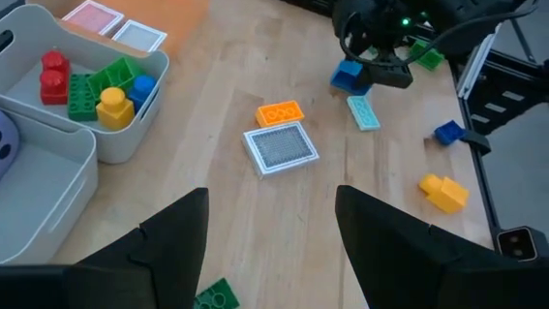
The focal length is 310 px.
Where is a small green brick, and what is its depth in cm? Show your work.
Location: (80, 100)
Edges: (68, 98), (93, 98)
Size in pixels = 93 − 68 = 25 px
True size ≈ 3.0 cm
Depth = focal length × true size ÷ size in pixels = 310 × 3.0 ÷ 25 = 37.2 cm
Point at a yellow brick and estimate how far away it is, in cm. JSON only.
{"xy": [115, 108], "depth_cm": 36.4}
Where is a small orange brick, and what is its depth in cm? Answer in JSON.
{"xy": [274, 114], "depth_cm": 45.4}
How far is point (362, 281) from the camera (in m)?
0.09
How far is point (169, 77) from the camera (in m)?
0.47
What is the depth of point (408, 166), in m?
0.48
